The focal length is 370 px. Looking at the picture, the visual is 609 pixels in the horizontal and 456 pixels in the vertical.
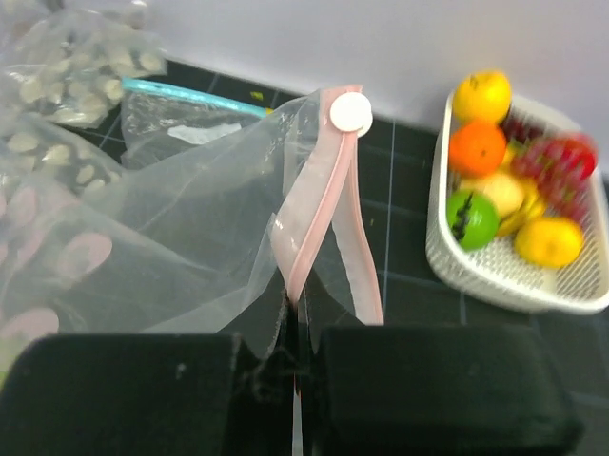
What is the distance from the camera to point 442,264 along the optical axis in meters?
0.473

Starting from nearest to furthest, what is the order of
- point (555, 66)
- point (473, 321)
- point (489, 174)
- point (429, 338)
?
point (429, 338)
point (473, 321)
point (489, 174)
point (555, 66)

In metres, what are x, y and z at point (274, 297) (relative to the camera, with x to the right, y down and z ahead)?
(-0.009, 0.020, 0.109)

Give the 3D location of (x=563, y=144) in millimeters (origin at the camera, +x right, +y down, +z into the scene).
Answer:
(362, -120, 518)

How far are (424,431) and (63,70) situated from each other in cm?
59.9

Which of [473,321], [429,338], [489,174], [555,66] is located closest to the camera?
[429,338]

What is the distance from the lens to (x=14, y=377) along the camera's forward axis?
0.105 feet

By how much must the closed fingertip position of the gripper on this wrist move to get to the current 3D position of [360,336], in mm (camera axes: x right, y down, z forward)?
(8, -8, -115)

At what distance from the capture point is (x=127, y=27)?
54.4cm

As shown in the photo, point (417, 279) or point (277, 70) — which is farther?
point (277, 70)

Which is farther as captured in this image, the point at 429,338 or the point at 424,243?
the point at 424,243

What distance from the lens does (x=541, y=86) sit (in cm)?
58.5

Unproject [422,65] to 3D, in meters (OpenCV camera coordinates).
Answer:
(0.185, -0.260, 0.584)

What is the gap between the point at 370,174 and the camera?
1.895 feet

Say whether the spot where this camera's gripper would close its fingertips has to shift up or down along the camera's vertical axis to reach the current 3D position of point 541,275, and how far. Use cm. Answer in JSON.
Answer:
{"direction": "down", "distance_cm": 4.7}

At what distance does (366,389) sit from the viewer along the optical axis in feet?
0.104

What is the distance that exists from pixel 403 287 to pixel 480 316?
0.108 metres

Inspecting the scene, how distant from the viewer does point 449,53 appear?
56.2 cm

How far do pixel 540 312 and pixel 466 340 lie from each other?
579mm

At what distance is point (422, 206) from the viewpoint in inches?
22.26

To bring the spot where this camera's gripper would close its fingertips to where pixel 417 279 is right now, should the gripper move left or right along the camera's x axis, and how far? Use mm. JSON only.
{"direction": "right", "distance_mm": 153}

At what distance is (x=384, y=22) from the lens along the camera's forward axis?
1.763 ft

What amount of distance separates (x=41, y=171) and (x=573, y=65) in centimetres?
74.1

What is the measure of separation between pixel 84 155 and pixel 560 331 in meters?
0.654

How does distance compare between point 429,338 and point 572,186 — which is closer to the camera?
point 429,338

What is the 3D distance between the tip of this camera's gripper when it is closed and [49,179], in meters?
0.418

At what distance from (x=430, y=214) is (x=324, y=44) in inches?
12.20
